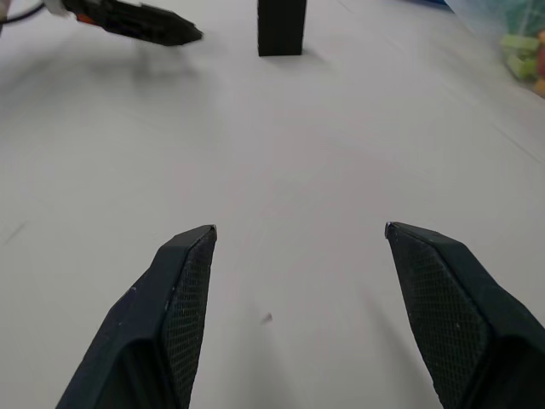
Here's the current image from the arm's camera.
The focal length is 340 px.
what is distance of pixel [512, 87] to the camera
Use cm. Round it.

Roughly 32 centimeters.

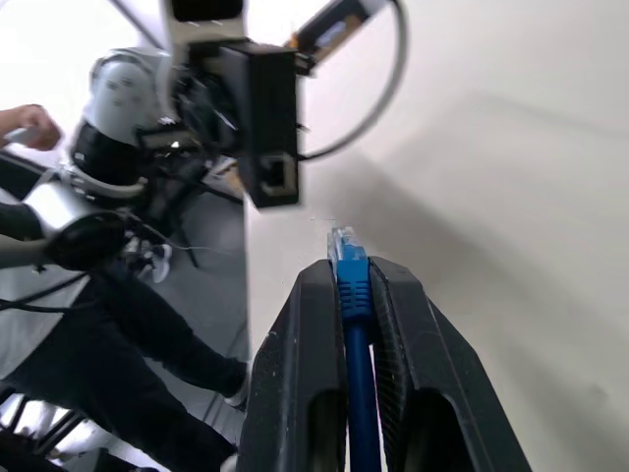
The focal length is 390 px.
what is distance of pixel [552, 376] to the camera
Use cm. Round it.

Roughly 15 centimeters.

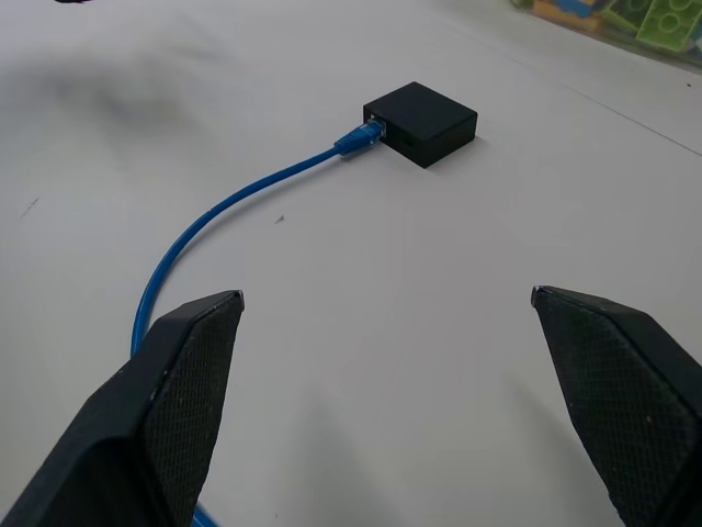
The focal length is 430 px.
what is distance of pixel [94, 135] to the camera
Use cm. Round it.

Roughly 29 centimeters.

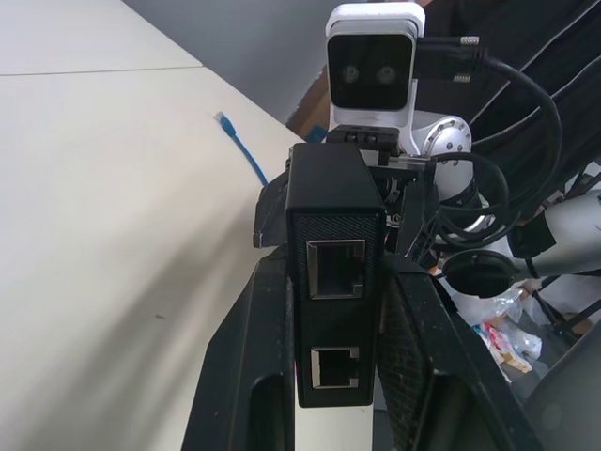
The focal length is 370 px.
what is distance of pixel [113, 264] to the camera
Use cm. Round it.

Roughly 23 centimeters.

